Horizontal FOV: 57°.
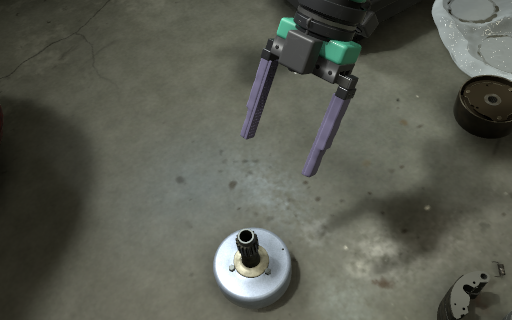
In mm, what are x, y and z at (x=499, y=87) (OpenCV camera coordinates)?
(422, -126, 812)

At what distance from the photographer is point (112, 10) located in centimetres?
110.0

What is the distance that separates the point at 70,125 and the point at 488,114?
75.4 centimetres

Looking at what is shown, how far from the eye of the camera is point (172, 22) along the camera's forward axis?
1056 mm

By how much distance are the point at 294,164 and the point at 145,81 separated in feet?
1.204

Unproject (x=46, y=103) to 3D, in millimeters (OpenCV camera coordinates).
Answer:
(-420, -113, 939)

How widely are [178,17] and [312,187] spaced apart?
1.776 ft

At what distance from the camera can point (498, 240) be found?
27.40 inches

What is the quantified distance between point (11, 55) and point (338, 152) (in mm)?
751

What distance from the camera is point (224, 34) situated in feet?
3.337

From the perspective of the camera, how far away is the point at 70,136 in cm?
88.3

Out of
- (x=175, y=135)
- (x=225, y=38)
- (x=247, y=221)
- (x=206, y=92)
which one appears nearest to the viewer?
(x=247, y=221)

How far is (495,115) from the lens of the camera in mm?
778

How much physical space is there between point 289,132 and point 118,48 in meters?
0.444

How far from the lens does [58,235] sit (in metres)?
0.762

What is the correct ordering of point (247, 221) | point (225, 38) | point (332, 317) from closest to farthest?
point (332, 317) → point (247, 221) → point (225, 38)

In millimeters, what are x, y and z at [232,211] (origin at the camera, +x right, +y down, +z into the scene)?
(-38, 84, 761)

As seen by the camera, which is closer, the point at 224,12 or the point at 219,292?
the point at 219,292

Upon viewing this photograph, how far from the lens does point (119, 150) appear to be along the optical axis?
85.4 centimetres

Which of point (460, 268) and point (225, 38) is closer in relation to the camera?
point (460, 268)

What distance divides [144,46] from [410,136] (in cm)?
58.6

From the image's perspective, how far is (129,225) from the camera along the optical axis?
0.762 metres
